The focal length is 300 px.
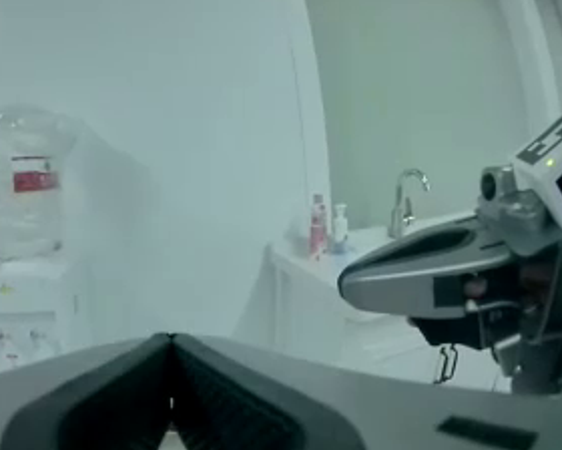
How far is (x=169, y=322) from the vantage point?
105.3 centimetres

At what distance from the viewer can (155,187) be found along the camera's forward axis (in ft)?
3.17

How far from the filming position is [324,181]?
1155 mm

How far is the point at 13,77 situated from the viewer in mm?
725

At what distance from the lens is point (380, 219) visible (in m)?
1.32

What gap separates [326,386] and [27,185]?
33.87 inches

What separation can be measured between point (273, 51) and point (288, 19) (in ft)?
0.50

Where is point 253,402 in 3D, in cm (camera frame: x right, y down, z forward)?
(-0.4, 4.4, 7.2)

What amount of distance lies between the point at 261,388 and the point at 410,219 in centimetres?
125.0

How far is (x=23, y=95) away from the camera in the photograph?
752mm

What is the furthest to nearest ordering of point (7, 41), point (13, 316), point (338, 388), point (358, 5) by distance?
1. point (358, 5)
2. point (7, 41)
3. point (13, 316)
4. point (338, 388)

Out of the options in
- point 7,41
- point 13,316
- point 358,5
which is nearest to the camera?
point 13,316

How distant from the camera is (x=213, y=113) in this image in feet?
3.26

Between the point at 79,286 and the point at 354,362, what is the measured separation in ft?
2.65

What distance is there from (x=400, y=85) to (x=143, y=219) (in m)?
1.21

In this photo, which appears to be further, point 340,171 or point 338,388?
point 340,171

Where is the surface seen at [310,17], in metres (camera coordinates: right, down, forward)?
(0.171, -0.822, 1.105)

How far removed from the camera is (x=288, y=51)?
1048mm

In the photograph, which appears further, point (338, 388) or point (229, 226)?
point (229, 226)

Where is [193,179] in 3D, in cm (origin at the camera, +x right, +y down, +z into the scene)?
(-29.3, -15.4, 100.4)

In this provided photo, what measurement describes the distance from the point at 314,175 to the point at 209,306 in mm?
607

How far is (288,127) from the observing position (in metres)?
1.08
